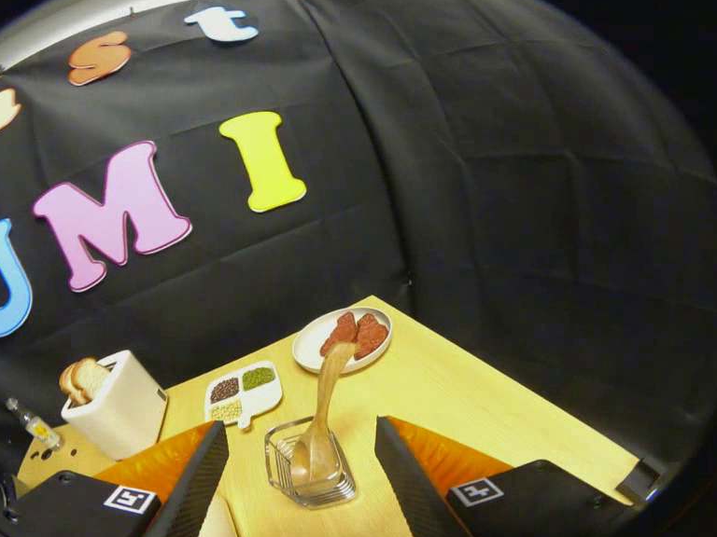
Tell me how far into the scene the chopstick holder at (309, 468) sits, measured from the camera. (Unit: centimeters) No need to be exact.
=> around 23cm
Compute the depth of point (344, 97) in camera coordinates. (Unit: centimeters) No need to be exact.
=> around 84cm
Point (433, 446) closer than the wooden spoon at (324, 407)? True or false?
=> true
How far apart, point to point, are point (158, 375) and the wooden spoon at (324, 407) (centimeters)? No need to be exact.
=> around 62cm
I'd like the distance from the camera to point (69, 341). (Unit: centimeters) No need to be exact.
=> around 46cm
